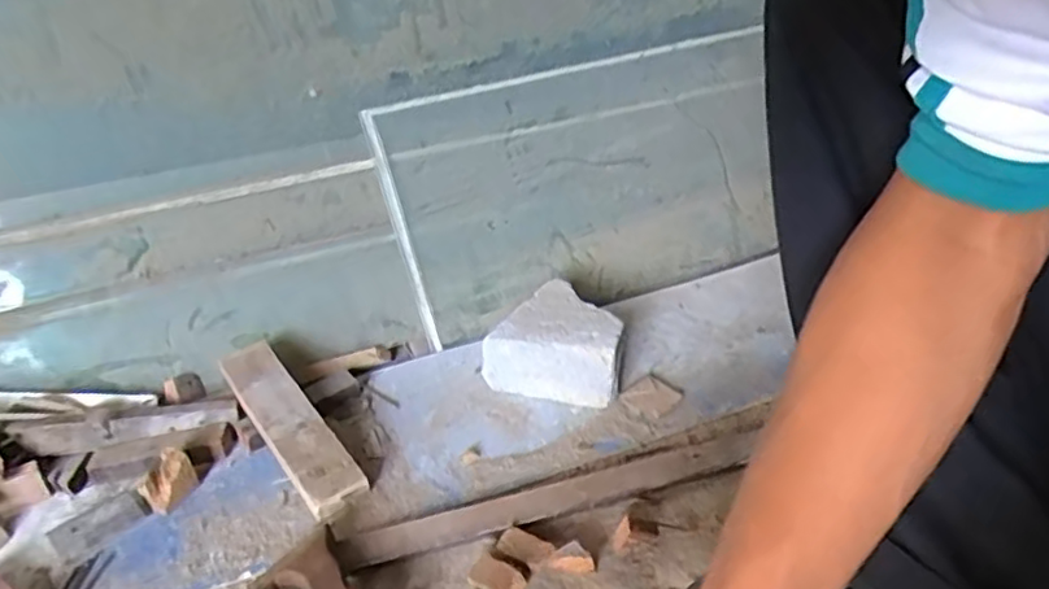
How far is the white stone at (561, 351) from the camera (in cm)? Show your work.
Edges: (482, 341), (622, 341)
Actual size ≈ 14.6 cm
Size in pixels = 622 - 482 = 140 px
Focal length ≈ 730 px
Depth = focal length * actual size / size in pixels = 730 * 14.6 / 140 = 76.1 cm
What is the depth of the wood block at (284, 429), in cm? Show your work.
Edges: (236, 350), (341, 508)
Actual size ≈ 17.8 cm
Size in pixels = sqrt((341 - 236)^2 + (508 - 350)^2) = 190 px
Depth = focal length * actual size / size in pixels = 730 * 17.8 / 190 = 68.4 cm
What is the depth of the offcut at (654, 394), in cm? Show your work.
Edges: (634, 382), (668, 412)
Actual size ≈ 4.6 cm
Size in pixels = sqrt((668 - 634)^2 + (412 - 382)^2) = 45 px
Depth = focal length * actual size / size in pixels = 730 * 4.6 / 45 = 74.6 cm
